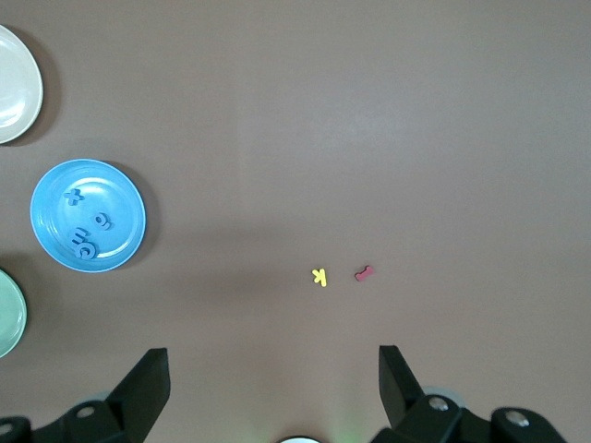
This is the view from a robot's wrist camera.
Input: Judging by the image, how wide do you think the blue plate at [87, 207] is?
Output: about 19.8 cm
